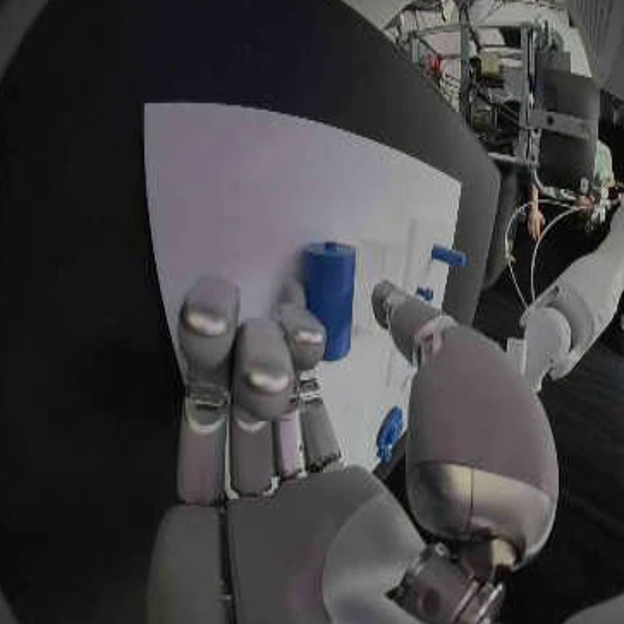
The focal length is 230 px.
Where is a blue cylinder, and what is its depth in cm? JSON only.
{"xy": [329, 267], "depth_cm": 12.6}
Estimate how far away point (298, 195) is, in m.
0.13
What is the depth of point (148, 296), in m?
0.09
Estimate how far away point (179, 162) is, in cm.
7.7
